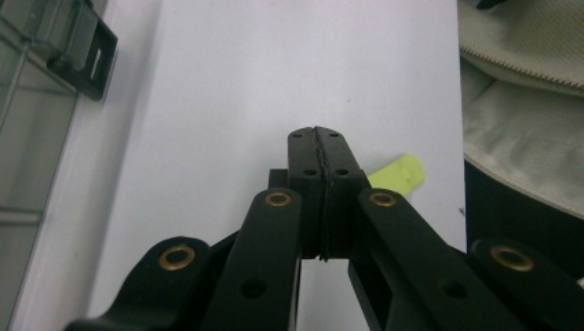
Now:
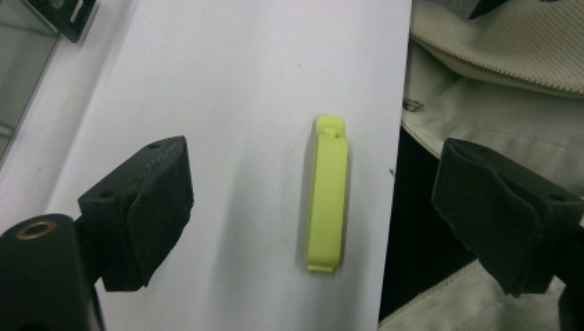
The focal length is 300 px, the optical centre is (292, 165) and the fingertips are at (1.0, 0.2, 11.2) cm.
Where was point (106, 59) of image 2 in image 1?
[134, 114]
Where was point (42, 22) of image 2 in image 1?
[58, 84]
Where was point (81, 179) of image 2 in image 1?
[124, 262]
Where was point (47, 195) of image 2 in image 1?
[89, 285]
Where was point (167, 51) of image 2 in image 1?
[201, 97]
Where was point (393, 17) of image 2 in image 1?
[440, 33]
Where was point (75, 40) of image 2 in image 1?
[97, 98]
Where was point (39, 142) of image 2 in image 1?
[71, 223]
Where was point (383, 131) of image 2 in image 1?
[447, 167]
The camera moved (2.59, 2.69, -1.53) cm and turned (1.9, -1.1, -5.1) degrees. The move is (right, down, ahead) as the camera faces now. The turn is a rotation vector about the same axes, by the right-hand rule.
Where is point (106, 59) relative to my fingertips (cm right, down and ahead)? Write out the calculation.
Match in image 1: (134, 114)
Lens distortion: small
Without the rotation = (134, 114) rotated by (-1.9, 1.1, 5.1) degrees = (147, 111)
Parallax in y = 111 − 59 = 52 px
Pixels from centre = 111 − 165 = -54 px
Depth = (focal length × move down − pixels from centre × move ahead) ÷ parallax = (300 × 2.69 − (-54) × (-1.53)) ÷ 52 = (807 − 82.62) ÷ 52 = 724.38 ÷ 52 = 13.9 cm
Right of the camera = (x − centre x) × depth ÷ focal length = (106 − 292) × 13.9 ÷ 300 = -8.6 cm
Down from the camera = (y − centre y) × depth ÷ focal length = (59 − 165) × 13.9 ÷ 300 = -4.9 cm
Offset = (right, down, depth) − fingertips = (-8.6, -4.9, 13.9) − (1.0, 0.2, 11.2) = (-9.6, -5.1, 2.7) cm
Would closing now pinch that exact spot? no
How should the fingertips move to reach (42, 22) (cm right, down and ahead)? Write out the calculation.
Match in image 1: (58, 84)
Lens distortion: small
Without the rotation = (58, 84) rotated by (-1.9, 1.1, 5.1) degrees = (77, 76)
Parallax in y = 76 − 22 = 54 px
Pixels from centre = 76 − 165 = -89 px
Depth = (focal length × move down − pixels from centre × move ahead) ÷ parallax = (300 × 2.69 − (-89) × (-1.53)) ÷ 54 = (807 − 136.17) ÷ 54 = 670.83 ÷ 54 = 12.4 cm
Right of the camera = (x − centre x) × depth ÷ focal length = (42 − 292) × 12.4 ÷ 300 = -10.3 cm
Down from the camera = (y − centre y) × depth ÷ focal length = (22 − 165) × 12.4 ÷ 300 = -5.9 cm
Offset = (right, down, depth) − fingertips = (-10.3, -5.9, 12.4) − (1.0, 0.2, 11.2) = (-11.3, -6.1, 1.2) cm
Would closing now pinch that exact spot? no
